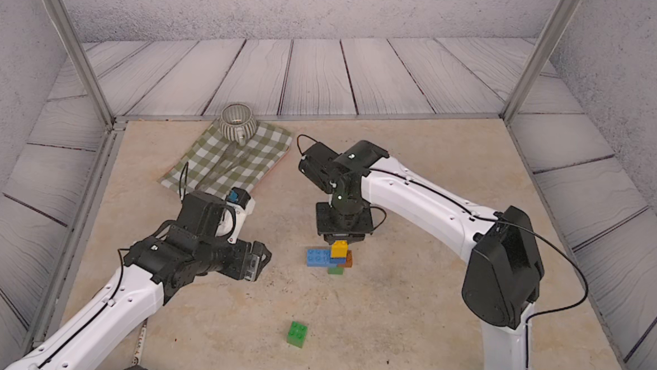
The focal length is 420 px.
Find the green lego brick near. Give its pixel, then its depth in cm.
(297, 333), 81.2 cm
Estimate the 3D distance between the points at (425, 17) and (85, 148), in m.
0.954
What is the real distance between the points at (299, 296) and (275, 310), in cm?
6.0
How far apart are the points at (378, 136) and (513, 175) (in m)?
0.361
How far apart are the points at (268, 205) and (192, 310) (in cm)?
30.4
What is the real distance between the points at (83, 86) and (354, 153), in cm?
83.8
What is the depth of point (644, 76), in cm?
79.8
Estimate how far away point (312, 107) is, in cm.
125.6
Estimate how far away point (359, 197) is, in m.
0.633
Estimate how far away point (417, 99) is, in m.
1.236
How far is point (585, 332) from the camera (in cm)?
85.0
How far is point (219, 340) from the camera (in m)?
0.838
